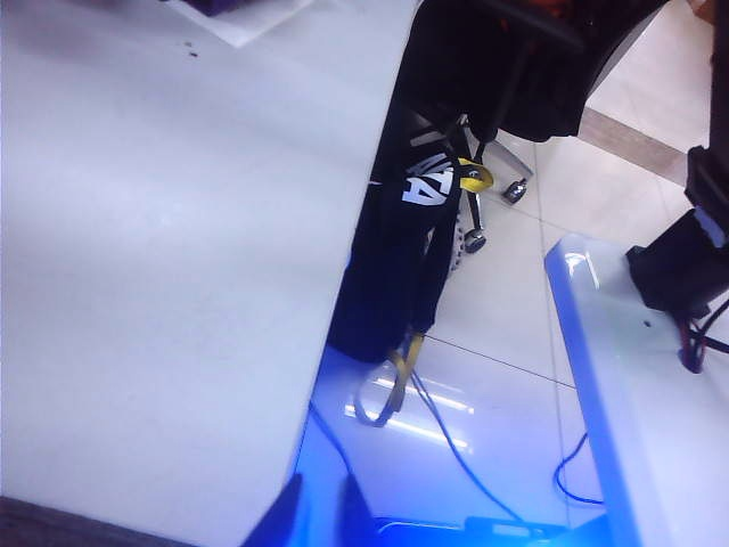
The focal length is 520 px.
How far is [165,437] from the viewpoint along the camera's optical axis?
22.0 centimetres

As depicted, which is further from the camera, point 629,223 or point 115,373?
point 629,223

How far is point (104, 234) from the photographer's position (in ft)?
0.86

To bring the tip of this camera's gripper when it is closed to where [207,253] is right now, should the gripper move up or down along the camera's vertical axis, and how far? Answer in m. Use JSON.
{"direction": "up", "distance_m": 0.049}

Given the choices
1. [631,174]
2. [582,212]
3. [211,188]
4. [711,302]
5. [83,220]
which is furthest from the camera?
[631,174]

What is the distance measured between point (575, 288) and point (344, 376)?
2.672 ft

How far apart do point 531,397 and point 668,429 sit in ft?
3.35

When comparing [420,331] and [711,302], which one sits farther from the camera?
[420,331]

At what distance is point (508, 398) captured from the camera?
1283 mm

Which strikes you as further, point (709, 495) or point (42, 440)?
point (709, 495)

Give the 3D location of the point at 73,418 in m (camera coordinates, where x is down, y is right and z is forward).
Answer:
(0.059, -0.122, 0.211)

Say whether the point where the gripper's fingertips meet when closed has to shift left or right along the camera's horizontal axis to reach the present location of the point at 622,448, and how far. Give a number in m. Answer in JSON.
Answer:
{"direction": "right", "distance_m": 0.160}

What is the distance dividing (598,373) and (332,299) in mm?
189

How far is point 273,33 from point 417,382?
928mm

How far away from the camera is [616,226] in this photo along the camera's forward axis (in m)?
1.92

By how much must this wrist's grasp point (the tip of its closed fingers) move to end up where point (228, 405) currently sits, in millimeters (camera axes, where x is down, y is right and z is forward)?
(22, -58, 143)

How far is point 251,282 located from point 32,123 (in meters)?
0.15

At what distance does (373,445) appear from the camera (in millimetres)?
1088

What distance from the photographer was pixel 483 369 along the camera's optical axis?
1306mm

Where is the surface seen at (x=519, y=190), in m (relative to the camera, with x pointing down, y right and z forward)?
(-0.282, 0.489, 1.738)

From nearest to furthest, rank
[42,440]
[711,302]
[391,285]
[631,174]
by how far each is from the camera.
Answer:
[42,440] < [711,302] < [391,285] < [631,174]

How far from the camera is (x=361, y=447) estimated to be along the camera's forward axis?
107.5 centimetres

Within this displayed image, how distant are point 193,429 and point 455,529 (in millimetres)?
949

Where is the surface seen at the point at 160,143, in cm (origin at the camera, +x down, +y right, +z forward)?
(-7.9, -12.8, 31.1)

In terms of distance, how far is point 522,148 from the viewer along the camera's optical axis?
198.4cm

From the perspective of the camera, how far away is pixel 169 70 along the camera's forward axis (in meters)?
0.35

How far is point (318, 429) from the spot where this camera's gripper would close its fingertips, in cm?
100.7
